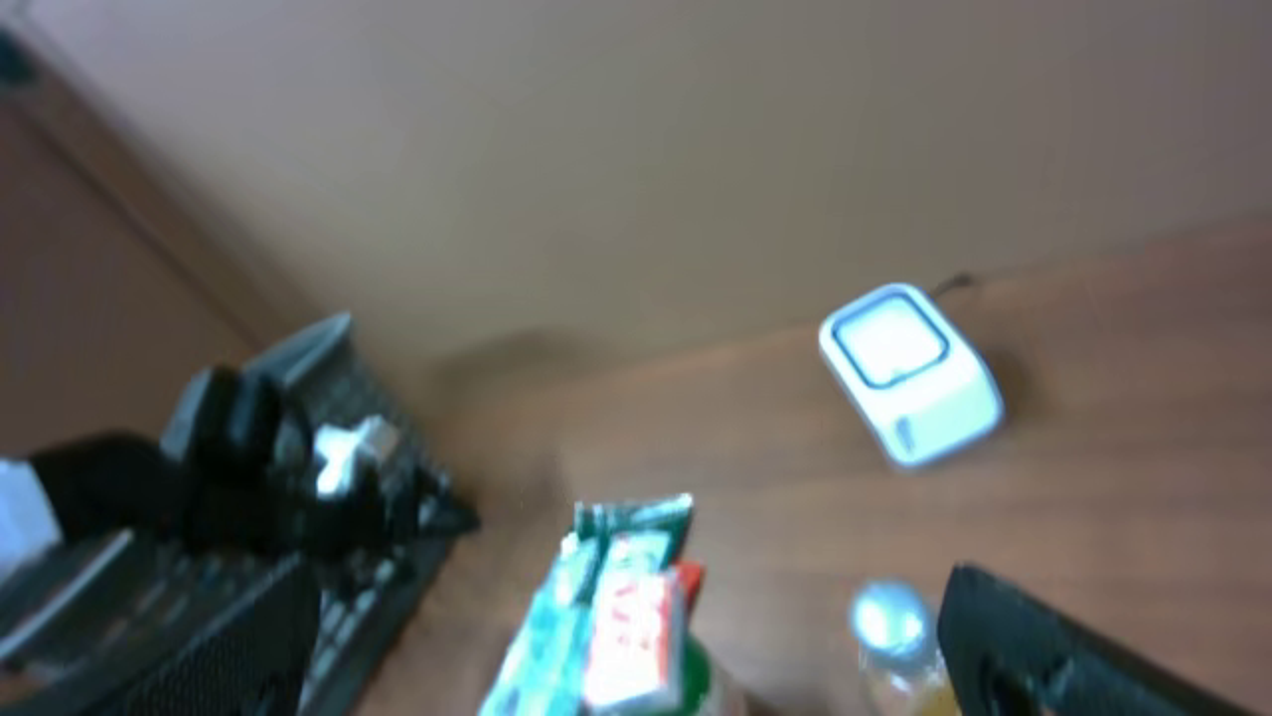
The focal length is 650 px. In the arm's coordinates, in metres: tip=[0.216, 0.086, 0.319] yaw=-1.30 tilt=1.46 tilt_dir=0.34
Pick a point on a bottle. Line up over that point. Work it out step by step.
Bottle: at (907, 687)
Where the gripper would land: below the image
Gap right in the image: about 0.010 m
Gap up in the image: about 0.086 m
Image right, in the arm's axes = (cos(yaw), sin(yaw)) = (cos(-1.30), sin(-1.30)) = (0.267, -0.964)
Image up, in the arm's axes = (-sin(yaw), cos(yaw)) = (0.964, 0.267)
Move = gap right * image right + gap up * image up = 0.010 * (0.267, -0.964) + 0.086 * (0.964, 0.267) = (0.086, 0.013) m
New position = tip + move = (0.216, 0.086) + (0.086, 0.013) = (0.302, 0.099) m
Distance to move = sqrt(0.086^2 + 0.013^2) = 0.087 m
Already lined up (within 0.02 m)? 0.087 >= 0.02, so no
